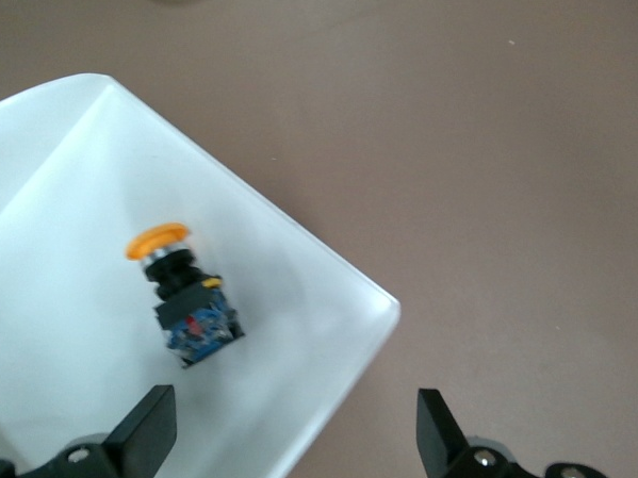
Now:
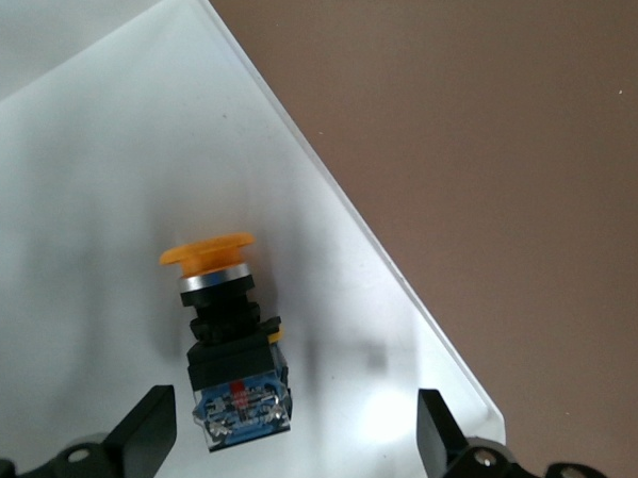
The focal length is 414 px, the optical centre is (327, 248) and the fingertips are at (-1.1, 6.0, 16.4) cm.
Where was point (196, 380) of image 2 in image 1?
[163, 324]
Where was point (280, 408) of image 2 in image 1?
[222, 328]
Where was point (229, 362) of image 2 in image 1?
[181, 306]
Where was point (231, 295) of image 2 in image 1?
[174, 263]
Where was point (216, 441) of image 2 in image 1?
[186, 361]
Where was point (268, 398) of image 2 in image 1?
[212, 323]
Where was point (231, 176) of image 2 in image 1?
[168, 192]
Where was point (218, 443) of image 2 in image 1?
[188, 362]
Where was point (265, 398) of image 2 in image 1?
[210, 323]
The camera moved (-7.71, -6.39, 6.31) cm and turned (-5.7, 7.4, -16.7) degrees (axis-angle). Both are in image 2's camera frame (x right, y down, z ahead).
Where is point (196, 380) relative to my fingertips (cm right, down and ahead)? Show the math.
Match in image 1: (163, 324)
Lens distortion: small
With the camera's turn undone = (163, 324) rotated by (5.7, -7.4, 16.7) degrees = (90, 225)
Parallax in y = 225 - 380 = -155 px
Pixels from centre = 225 - 248 = -23 px
Depth = (focal length * move down - pixels from centre * move ahead) / parallax = (414 * (-6.39) - (-23) * 6.31) / (-155) = (-2645.46 - (-145.13)) / (-155) = -2500.33 / (-155) = 16.1 cm
Right of the camera = (x - centre x) * depth / focal length = (196 - 327) * 16.1 / 414 = -5.1 cm
Down from the camera = (y - centre y) * depth / focal length = (380 - 248) * 16.1 / 414 = 5.1 cm
From the fingertips = (right, down, depth) - fingertips = (-5.1, 5.1, 16.1) - (-1.1, 6.0, 16.4) = (-4.0, -0.9, -0.3) cm
Between the fingers? maybe
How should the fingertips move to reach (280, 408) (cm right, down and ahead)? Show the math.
Match in image 1: (222, 328)
Lens distortion: small
With the camera's turn undone = (222, 328) rotated by (5.7, -7.4, 16.7) degrees = (151, 247)
Parallax in y = 247 - 408 = -161 px
Pixels from centre = 247 - 248 = -1 px
Depth = (focal length * move down - pixels from centre * move ahead) / parallax = (414 * (-6.39) - (-1) * 6.31) / (-161) = (-2645.46 - (-6.31)) / (-161) = -2639.15 / (-161) = 16.4 cm
Right of the camera = (x - centre x) * depth / focal length = (280 - 327) * 16.4 / 414 = -1.9 cm
Down from the camera = (y - centre y) * depth / focal length = (408 - 248) * 16.4 / 414 = 6.3 cm
From the fingertips = (right, down, depth) - fingertips = (-1.9, 6.3, 16.4) - (-1.1, 6.0, 16.4) = (-0.8, 0.3, 0.0) cm
Between the fingers? yes
